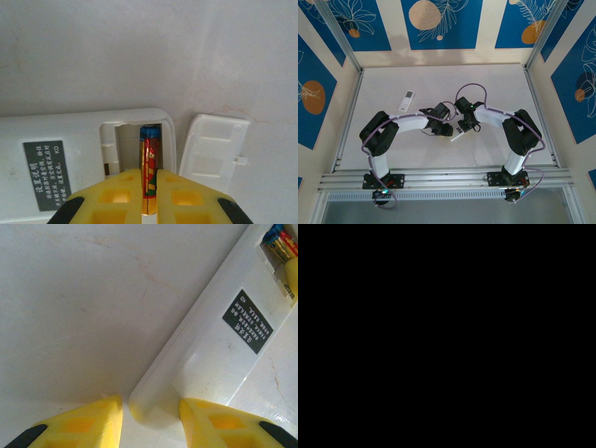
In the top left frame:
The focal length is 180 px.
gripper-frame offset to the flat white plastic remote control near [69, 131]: Left by 4cm / up by 3cm / back by 0cm
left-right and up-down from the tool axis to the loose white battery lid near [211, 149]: Right by 3cm / up by 1cm
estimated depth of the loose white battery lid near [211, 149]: 10cm
